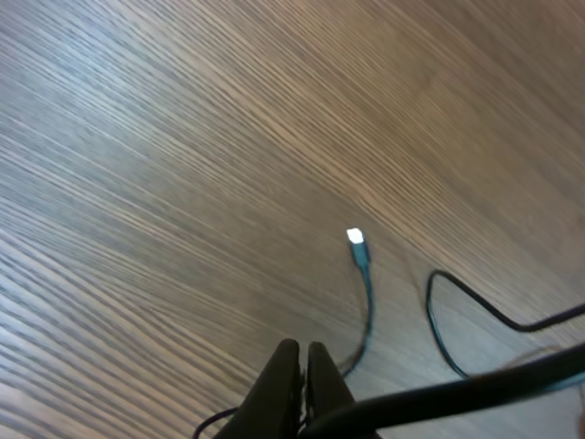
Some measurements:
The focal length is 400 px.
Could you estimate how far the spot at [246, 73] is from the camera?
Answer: 22.7cm
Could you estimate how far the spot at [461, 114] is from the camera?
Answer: 26.2cm
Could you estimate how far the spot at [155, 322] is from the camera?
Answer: 23.0cm
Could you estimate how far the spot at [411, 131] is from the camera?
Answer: 25.5cm
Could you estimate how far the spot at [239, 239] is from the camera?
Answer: 23.6cm
